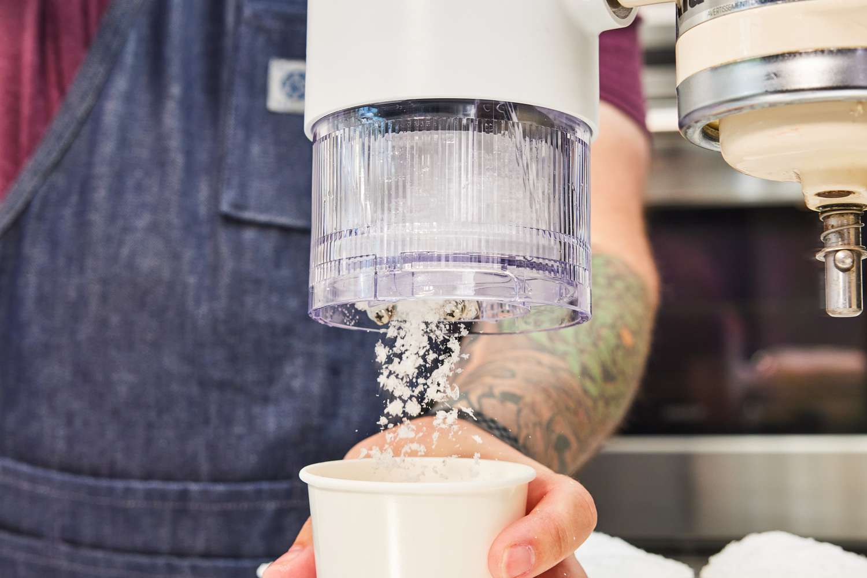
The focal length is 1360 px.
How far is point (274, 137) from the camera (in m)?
0.835
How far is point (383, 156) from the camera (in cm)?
50.5
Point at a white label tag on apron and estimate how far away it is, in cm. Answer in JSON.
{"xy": [286, 86], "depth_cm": 83.3}
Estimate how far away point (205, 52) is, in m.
0.852
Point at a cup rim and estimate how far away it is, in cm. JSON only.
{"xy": [418, 486], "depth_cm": 51.7}
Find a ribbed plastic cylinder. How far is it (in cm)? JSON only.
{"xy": [452, 215], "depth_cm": 49.7}
